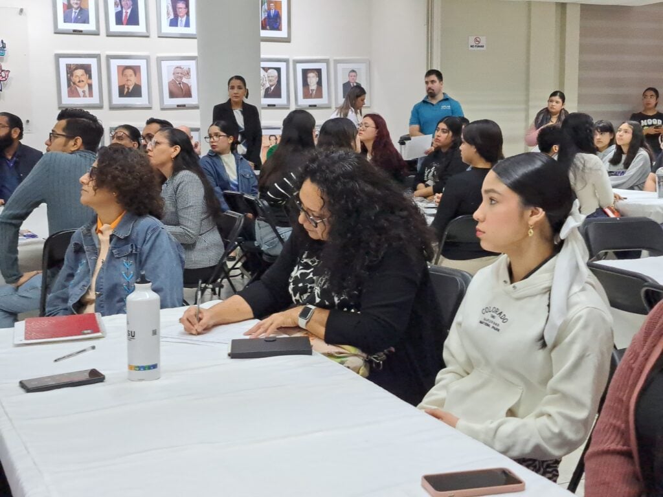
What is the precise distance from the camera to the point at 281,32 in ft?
30.5

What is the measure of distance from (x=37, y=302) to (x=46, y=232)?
41.5 inches

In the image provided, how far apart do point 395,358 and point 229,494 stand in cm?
114

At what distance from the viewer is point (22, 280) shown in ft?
12.3

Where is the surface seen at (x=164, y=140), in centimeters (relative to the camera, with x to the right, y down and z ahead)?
(-99, -64, 461)

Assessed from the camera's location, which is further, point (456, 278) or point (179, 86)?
point (179, 86)

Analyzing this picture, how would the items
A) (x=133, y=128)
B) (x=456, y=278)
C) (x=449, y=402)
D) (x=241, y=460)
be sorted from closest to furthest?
1. (x=241, y=460)
2. (x=449, y=402)
3. (x=456, y=278)
4. (x=133, y=128)

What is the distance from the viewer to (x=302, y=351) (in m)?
2.10

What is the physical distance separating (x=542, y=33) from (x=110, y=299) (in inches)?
361

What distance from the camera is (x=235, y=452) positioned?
4.78 ft

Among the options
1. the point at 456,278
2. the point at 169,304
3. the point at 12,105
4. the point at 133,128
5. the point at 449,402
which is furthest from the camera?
the point at 12,105

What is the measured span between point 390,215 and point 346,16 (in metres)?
7.73

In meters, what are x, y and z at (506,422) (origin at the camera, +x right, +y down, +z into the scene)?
(0.41, 0.40, 1.80)

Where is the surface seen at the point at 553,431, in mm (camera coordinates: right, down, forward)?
(499, 412, 1748)

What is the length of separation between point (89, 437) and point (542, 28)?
10313 mm

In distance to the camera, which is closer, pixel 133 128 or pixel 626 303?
pixel 626 303

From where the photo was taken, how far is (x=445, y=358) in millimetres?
2143

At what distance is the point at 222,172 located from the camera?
6184 mm

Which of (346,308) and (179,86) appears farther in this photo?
(179,86)

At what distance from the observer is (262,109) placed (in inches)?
366

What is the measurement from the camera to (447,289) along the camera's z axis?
8.07ft

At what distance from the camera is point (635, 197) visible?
19.1 feet

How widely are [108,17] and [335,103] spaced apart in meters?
2.83
